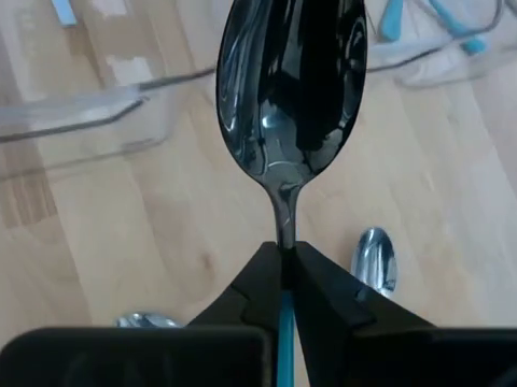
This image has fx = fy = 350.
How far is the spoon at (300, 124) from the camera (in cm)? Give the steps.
True size ≈ 3.7 cm
Endpoints: (218, 120), (353, 127)
Size in the image = √((353 - 218)² + (127 - 120)²) = 135 px
Distance = focal length · true size / size in the image = 350 · 3.7 / 135 = 9.6 cm
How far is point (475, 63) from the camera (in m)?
0.344
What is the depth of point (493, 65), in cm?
35.4
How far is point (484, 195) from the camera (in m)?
0.315
